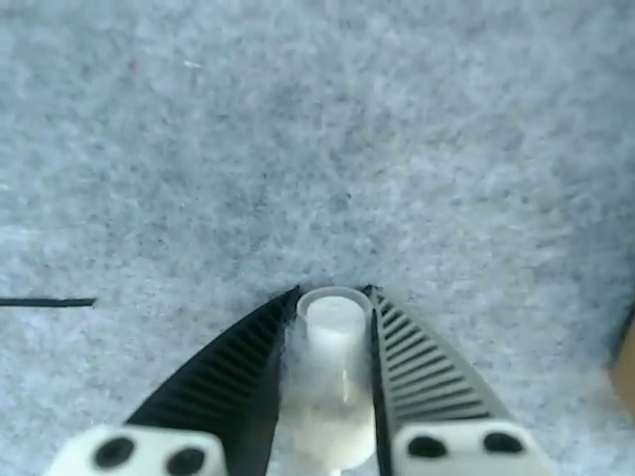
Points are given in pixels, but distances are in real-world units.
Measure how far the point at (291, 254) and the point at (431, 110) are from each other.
Approximately 4.6 cm.
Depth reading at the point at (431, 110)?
Approximately 8.8 cm.
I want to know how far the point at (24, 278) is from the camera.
Approximately 11.8 cm.
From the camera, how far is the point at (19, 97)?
Approximately 9.1 cm.
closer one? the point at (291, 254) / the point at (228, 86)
The point at (228, 86).
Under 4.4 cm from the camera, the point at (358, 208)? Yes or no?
No.
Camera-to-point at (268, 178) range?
Approximately 9.8 cm.
